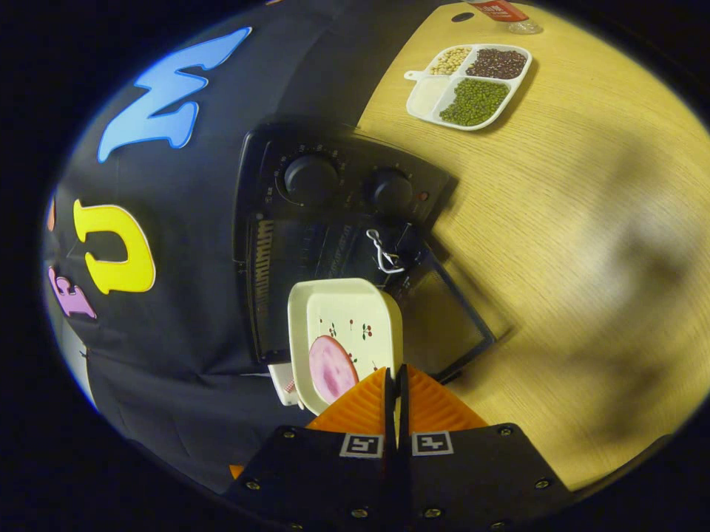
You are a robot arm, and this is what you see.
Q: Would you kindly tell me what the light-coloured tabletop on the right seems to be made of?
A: Wood, or a wood-look laminate
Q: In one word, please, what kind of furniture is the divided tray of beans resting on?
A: Table
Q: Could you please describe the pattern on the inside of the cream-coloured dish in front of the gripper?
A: It has small red cherry-like designs with green leaves.
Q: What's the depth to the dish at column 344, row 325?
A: roughly 0.192 m
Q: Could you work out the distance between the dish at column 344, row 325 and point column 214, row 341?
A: roughly 0.693 m
